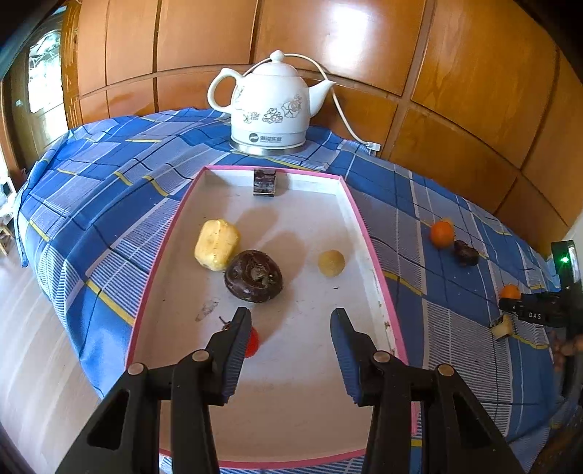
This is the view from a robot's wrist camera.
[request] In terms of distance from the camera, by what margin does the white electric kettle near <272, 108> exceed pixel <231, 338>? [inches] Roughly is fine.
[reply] approx. 9 inches
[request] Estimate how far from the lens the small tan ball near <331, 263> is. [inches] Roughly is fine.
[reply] approx. 8 inches
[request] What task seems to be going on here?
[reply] The robot seems to be sorting or moving small food-like objects between the tray and the table.
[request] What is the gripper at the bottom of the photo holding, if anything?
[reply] Nothing appears to be held; its jaws are open.
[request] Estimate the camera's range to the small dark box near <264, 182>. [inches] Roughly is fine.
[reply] approx. 10 inches
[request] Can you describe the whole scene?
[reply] A white tray with a pink rim sits on a table covered with a blue plaid cloth, holding several small objects that include a yellow one, a dark brown one, a tan one and a red one. A white kettle with a floral pattern stands behind the tray, in front of a curved wooden surface. More small objects lie on the cloth to the right, where part of another black gripper is visible.
